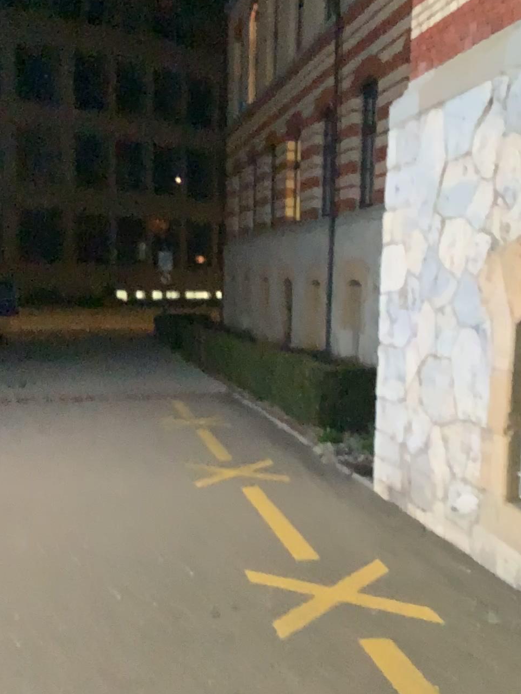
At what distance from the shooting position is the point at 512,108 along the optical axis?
4.60 m

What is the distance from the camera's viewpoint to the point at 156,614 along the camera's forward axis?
13.8 ft

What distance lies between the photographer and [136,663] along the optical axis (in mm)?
3642

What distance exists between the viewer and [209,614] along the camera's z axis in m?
4.19

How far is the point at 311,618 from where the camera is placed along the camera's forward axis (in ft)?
13.5

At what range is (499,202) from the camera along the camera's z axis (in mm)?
4724

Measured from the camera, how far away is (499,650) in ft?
12.1

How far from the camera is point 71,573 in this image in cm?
483
